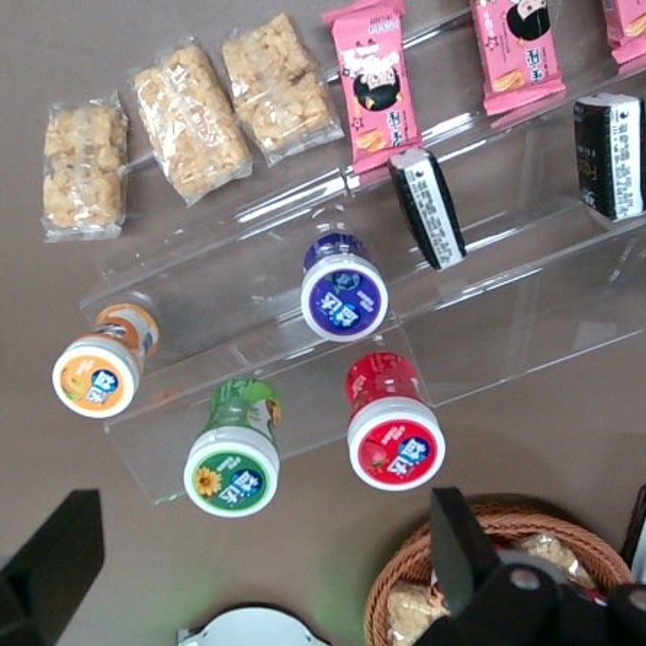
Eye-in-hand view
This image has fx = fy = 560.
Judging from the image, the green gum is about nine centimetres long.
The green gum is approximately five centimetres in width.
